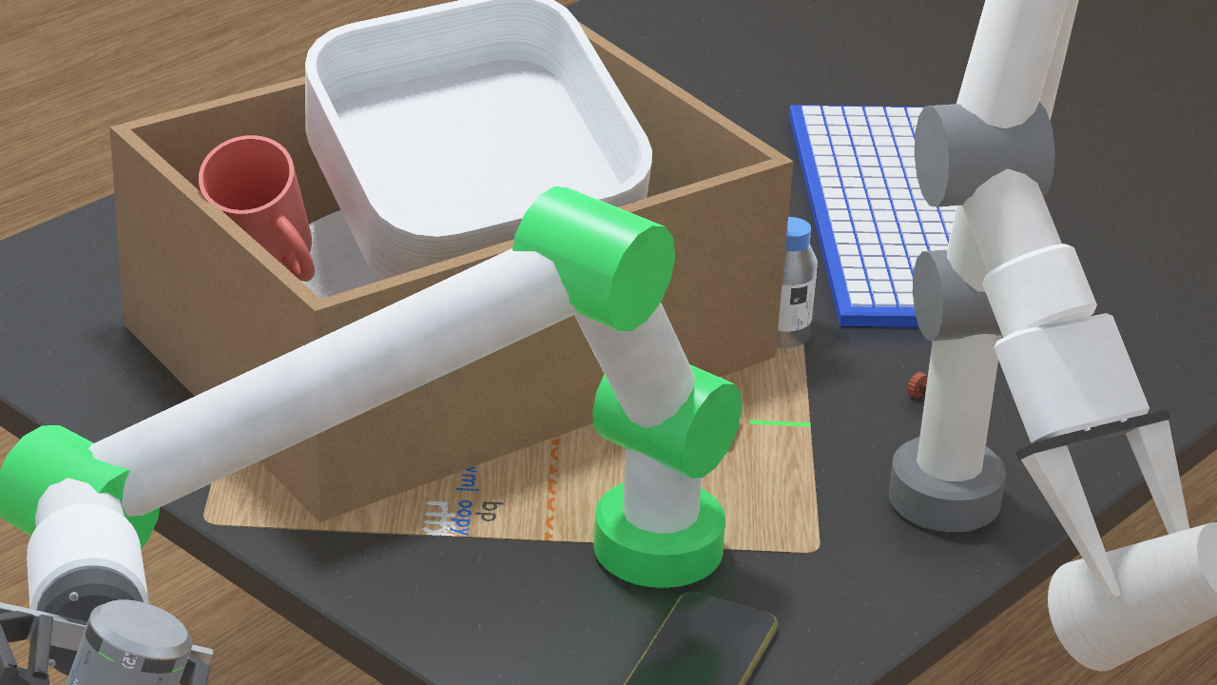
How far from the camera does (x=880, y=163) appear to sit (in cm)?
217.8

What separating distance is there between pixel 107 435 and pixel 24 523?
29.8cm

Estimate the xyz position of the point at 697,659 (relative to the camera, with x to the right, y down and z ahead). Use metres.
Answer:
(0.057, 0.203, 1.610)

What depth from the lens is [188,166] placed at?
188.5cm

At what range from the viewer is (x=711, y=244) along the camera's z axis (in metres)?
1.831

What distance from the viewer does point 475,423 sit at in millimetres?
1773

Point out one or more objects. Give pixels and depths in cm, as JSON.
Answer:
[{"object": "cup", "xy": [1146, 602], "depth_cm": 141.2}, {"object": "keyboard", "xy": [868, 207], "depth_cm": 210.4}]

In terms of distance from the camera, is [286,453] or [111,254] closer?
[286,453]

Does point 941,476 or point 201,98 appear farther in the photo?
point 201,98

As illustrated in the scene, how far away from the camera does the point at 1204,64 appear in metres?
2.407

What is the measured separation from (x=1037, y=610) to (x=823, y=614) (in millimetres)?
1141

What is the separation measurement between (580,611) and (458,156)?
390 mm

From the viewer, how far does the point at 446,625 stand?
164.1cm

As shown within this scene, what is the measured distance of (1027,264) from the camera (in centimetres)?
144.9

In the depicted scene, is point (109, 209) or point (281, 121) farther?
point (109, 209)

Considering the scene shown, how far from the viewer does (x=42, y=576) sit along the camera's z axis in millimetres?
1390

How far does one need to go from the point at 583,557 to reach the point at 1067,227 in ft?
2.060

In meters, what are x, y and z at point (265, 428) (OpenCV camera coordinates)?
(-0.203, 0.051, 1.495)
